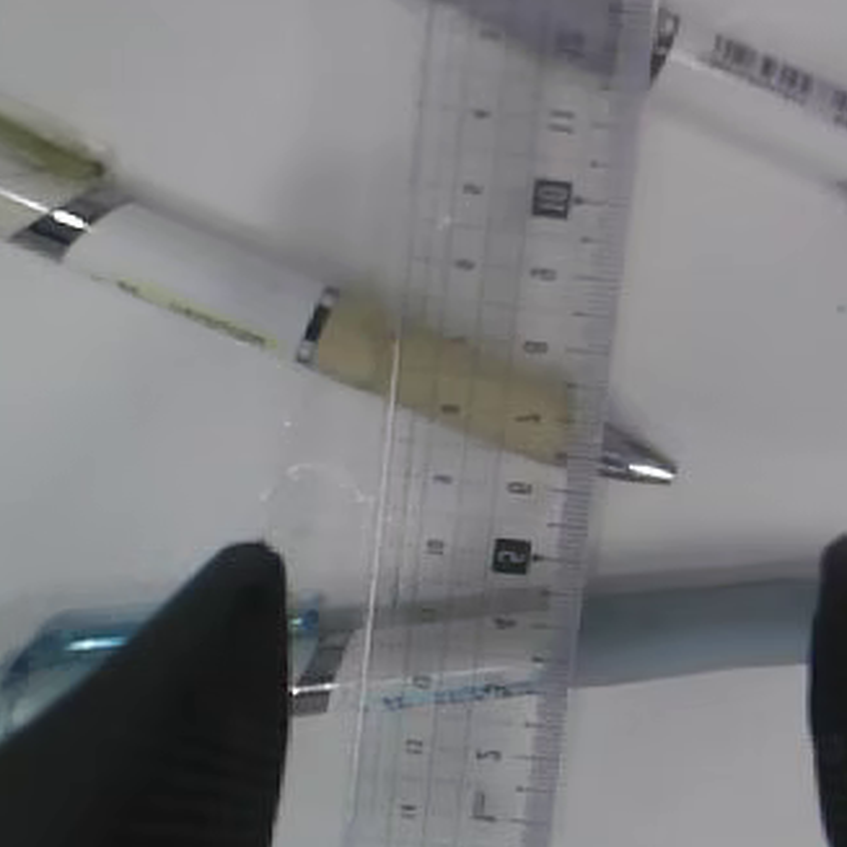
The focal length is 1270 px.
the grey-gripped pen @ (786, 107) depth value: 15.9 cm
the grey-gripped pen @ (786, 107) alignment move from the gripper's centerline: right by 3.0 cm and up by 3.8 cm
in-plane offset from the gripper's centerline to the blue-grey pen @ (475, 656): left by 1.0 cm and down by 3.6 cm
the ruler @ (514, 340) range from camera: 16.7 cm
the blue-grey pen @ (475, 656) depth value: 17.5 cm
L/R of the yellowish pen @ (190, 275) w.r.t. gripper: left
sideways move to the ruler @ (514, 340): left by 0.4 cm
